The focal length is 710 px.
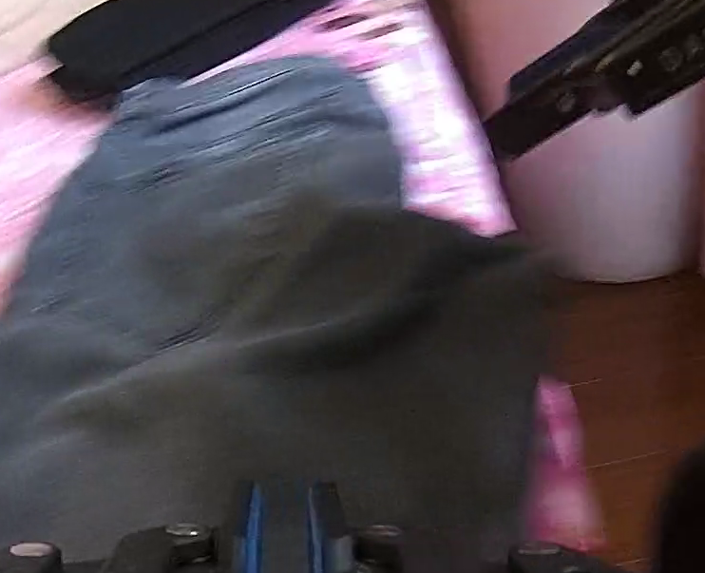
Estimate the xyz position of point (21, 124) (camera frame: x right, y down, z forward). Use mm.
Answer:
(-372, -190, 725)

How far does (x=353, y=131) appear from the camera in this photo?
0.42m

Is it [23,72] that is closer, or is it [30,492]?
[30,492]

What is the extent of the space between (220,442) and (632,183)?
830 millimetres

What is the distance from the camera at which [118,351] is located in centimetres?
30.2

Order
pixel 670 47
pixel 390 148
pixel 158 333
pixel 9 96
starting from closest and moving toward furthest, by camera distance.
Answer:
1. pixel 670 47
2. pixel 158 333
3. pixel 390 148
4. pixel 9 96

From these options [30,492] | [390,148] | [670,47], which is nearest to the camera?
[670,47]

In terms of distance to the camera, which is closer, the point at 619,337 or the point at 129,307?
the point at 129,307

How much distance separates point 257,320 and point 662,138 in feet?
2.54

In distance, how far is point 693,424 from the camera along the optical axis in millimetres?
826

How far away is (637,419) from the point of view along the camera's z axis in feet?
2.81

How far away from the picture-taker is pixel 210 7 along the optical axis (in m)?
0.71

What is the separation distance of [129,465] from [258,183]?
0.609ft

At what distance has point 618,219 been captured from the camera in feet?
3.16

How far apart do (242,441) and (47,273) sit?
0.570 ft

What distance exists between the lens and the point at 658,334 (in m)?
0.95

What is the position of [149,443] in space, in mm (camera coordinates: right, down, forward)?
(-77, 60, 256)

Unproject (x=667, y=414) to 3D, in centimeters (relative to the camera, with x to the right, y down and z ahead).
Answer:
(41.5, 16.0, 84.8)

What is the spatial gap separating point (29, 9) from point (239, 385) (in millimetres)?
880

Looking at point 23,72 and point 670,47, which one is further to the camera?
point 23,72

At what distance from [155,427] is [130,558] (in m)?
0.18

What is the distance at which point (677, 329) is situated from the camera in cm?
95.2

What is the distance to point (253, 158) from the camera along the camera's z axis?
1.345 feet
